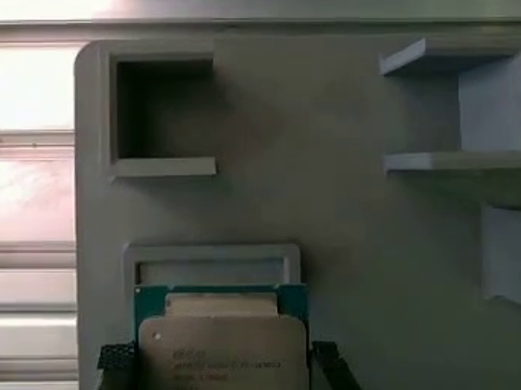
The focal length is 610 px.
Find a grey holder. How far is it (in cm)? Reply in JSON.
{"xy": [468, 90], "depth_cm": 20.3}
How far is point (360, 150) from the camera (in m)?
0.21
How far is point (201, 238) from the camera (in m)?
0.21
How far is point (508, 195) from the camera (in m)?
0.21
